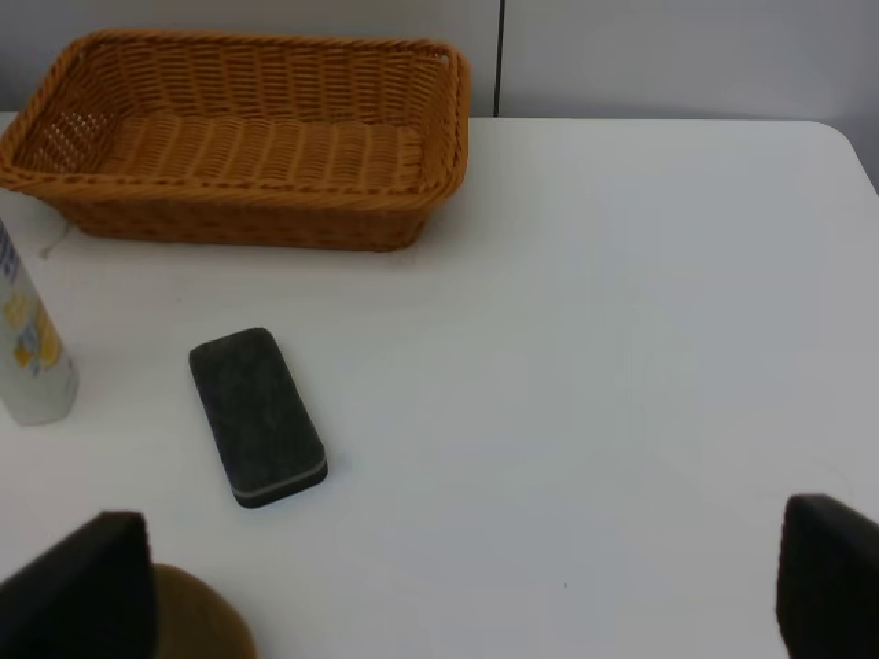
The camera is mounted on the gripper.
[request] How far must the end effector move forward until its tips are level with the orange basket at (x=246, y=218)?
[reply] 0.424 m along the approach axis.
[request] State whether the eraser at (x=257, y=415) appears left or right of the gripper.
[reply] Left!
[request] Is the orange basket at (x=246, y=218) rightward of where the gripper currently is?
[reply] no
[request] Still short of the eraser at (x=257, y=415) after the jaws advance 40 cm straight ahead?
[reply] no
